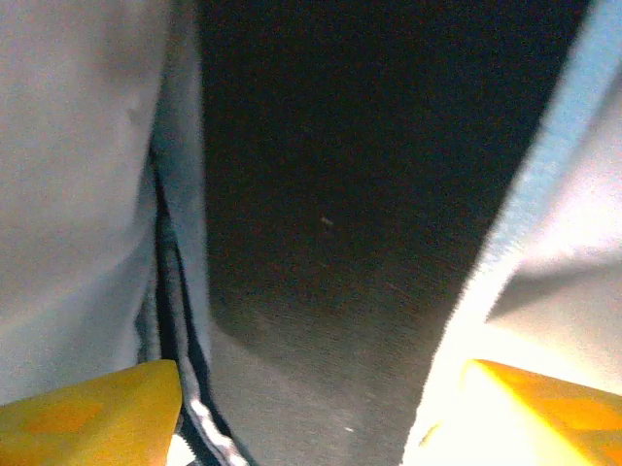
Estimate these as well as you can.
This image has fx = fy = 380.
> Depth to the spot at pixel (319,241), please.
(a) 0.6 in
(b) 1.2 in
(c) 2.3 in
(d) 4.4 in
d
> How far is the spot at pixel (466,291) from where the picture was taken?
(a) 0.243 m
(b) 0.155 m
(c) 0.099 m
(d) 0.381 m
c
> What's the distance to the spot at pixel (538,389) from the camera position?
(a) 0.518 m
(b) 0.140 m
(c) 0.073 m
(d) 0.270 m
c
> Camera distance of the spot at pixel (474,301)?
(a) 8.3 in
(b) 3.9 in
b
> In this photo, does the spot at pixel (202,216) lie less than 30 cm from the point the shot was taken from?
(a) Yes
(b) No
a
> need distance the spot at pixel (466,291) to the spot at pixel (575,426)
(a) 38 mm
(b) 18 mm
a
